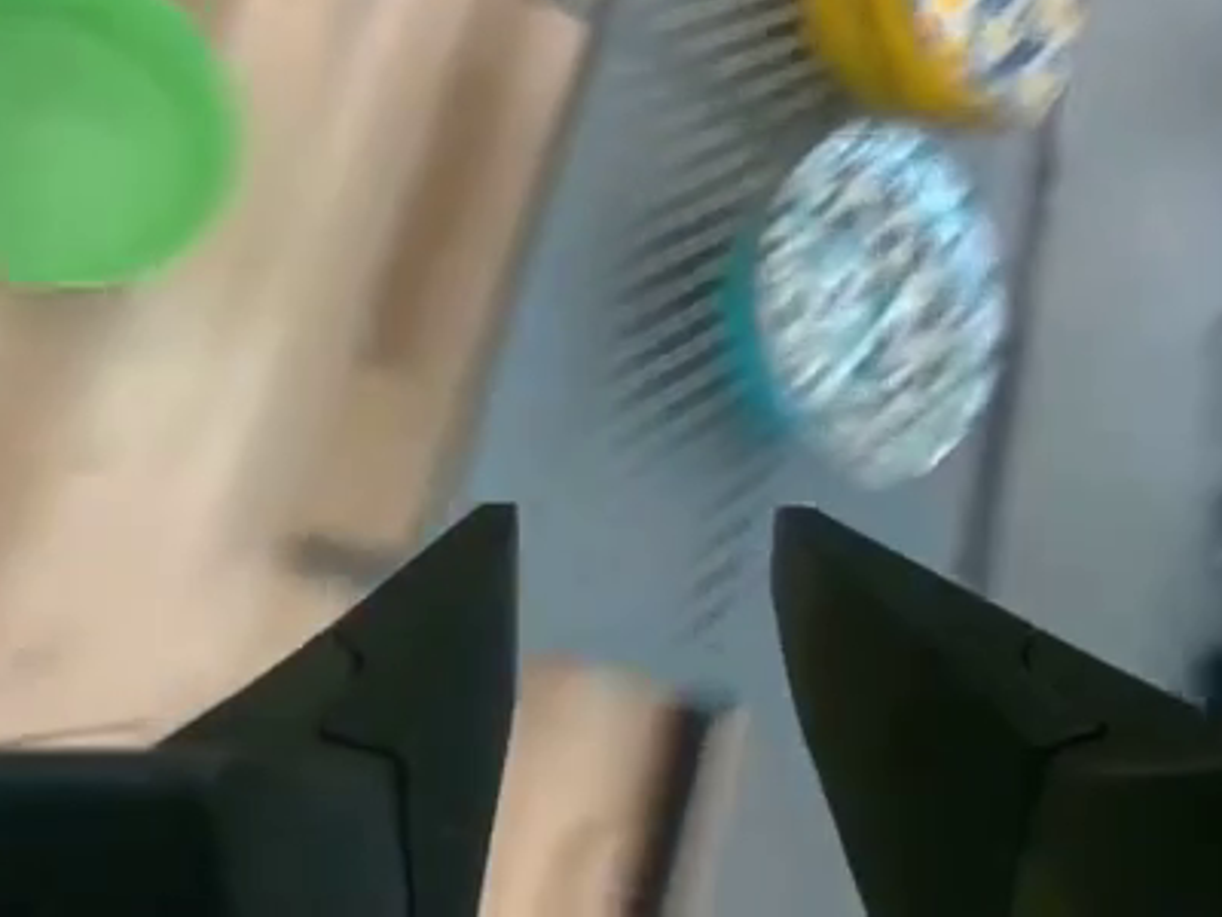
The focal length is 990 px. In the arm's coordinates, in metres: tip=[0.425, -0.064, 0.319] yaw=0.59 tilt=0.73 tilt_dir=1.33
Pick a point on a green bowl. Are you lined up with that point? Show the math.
Green bowl: at (41, 102)
Spot straight below the gripper: (119, 500)
Gap right in the picture ~ -0.037 m
Gap up in the picture ~ 0.150 m
Picture right, in the arm's axes = (cos(yaw), sin(yaw)) = (cos(0.59), sin(0.59)) = (0.831, 0.556)
Picture up, in the arm's axes = (-sin(yaw), cos(yaw)) = (-0.556, 0.831)
Move = gap right * picture right + gap up * picture up = -0.037 * (0.831, 0.556) + 0.150 * (-0.556, 0.831) = (-0.114, 0.104) m
Goal = tip + move = (0.425, -0.064) + (-0.114, 0.104) = (0.311, 0.040) m
Length of the move = sqrt((-0.114)**2 + 0.104**2) = 0.154 m
Lined up (within 0.02 m)? 0.154 >= 0.02, so no
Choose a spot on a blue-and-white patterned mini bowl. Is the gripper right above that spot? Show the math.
Blue-and-white patterned mini bowl: at (869, 304)
Spot straight below the gripper: (119, 500)
Gap right in the picture ~ 0.251 m
Gap up in the picture ~ 0.080 m
Picture right, in the arm's axes = (cos(yaw), sin(yaw)) = (cos(0.59), sin(0.59)) = (0.831, 0.556)
Picture up, in the arm's axes = (-sin(yaw), cos(yaw)) = (-0.556, 0.831)
Move = gap right * picture right + gap up * picture up = 0.251 * (0.831, 0.556) + 0.080 * (-0.556, 0.831) = (0.164, 0.206) m
Goal = tip + move = (0.425, -0.064) + (0.164, 0.206) = (0.589, 0.142) m
Length of the move = sqrt(0.164**2 + 0.206**2) = 0.263 m
Lined up (within 0.02 m)? 0.263 >= 0.02, so no
